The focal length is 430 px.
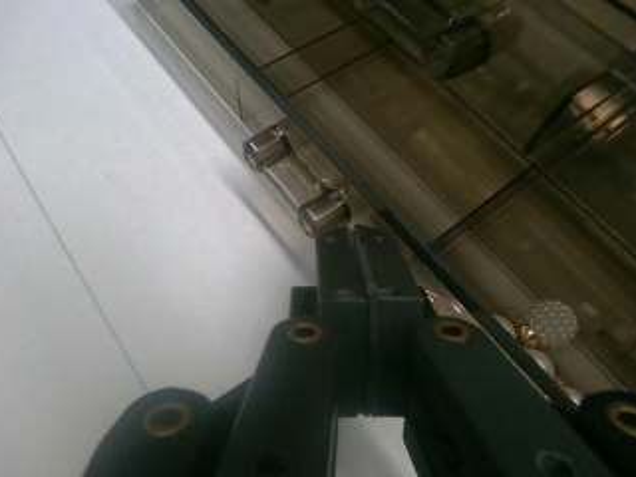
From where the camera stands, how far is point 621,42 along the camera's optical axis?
0.235 ft

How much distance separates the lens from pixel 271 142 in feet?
0.33

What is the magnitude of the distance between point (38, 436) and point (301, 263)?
0.251 feet

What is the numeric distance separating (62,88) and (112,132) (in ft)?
0.09

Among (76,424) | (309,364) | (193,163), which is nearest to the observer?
(309,364)

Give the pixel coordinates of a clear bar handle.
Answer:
[295,183]

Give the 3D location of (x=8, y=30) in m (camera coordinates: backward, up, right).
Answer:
(-0.156, 0.076, -0.114)

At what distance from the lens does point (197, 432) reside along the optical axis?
5.4 centimetres

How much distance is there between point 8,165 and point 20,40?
5.6 cm

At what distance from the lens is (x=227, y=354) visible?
0.11m

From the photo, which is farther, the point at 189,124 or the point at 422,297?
the point at 189,124

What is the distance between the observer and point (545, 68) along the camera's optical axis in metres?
0.08

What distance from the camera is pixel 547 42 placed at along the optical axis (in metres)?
0.08

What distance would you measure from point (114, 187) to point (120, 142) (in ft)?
0.06

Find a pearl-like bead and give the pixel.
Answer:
[551, 322]

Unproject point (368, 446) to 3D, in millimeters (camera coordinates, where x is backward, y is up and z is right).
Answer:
(-95, -46, 11)

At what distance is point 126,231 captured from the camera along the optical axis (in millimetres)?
124

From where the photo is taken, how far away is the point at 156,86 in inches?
5.83

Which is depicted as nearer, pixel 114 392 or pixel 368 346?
pixel 368 346
